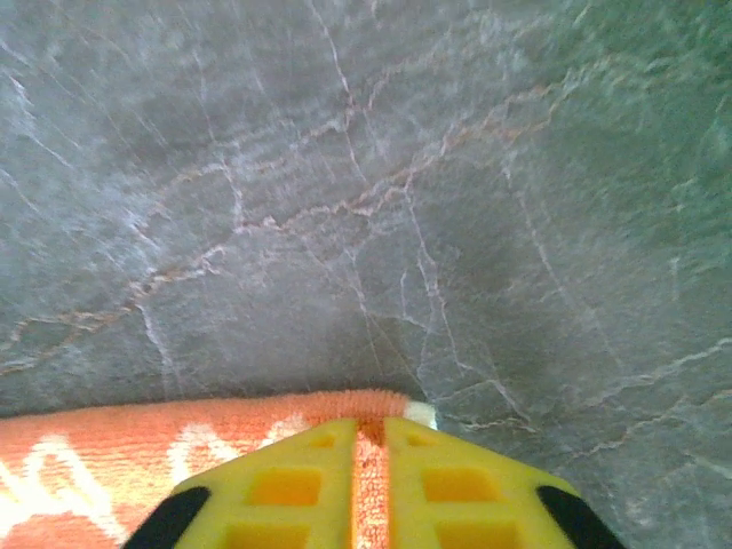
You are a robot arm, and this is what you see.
the orange towel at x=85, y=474 lateral offset from jaws: Left by 7.4 centimetres
Up/down (gripper camera) from the gripper axis to the orange towel: Down
the orange towel forward separation from the fingertips along the tool axis: 1.1 centimetres
